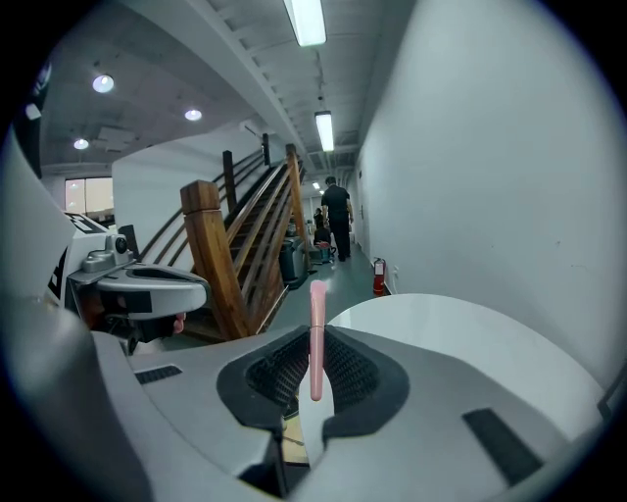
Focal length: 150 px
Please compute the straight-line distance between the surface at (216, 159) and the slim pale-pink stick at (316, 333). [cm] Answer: Roughly 370.2 cm.
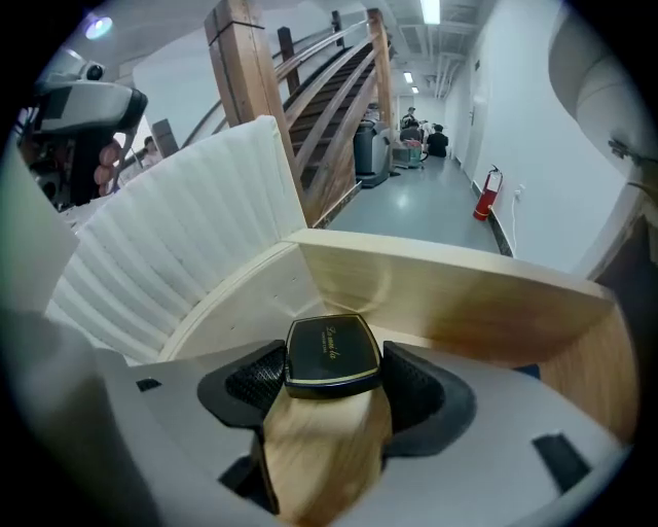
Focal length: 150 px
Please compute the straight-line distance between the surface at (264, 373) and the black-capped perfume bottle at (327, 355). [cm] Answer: Roughly 3.6 cm.
